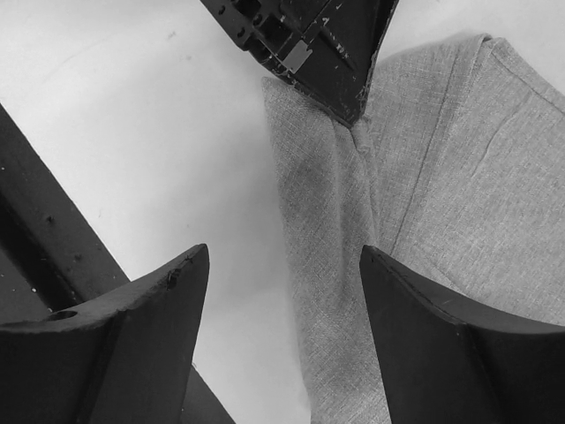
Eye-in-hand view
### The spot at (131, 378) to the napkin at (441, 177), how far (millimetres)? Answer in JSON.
{"value_mm": 199}

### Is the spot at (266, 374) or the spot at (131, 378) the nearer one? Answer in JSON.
{"value": "spot at (131, 378)"}

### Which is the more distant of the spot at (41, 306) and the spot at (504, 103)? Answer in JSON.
{"value": "spot at (504, 103)"}

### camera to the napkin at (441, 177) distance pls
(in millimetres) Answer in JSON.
{"value_mm": 216}

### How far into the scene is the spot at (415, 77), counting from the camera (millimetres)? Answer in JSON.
{"value_mm": 209}

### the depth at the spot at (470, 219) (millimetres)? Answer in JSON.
{"value_mm": 222}

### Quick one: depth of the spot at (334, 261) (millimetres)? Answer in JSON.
{"value_mm": 198}

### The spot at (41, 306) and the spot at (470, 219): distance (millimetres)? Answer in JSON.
{"value_mm": 260}

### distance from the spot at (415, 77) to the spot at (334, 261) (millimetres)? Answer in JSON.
{"value_mm": 120}

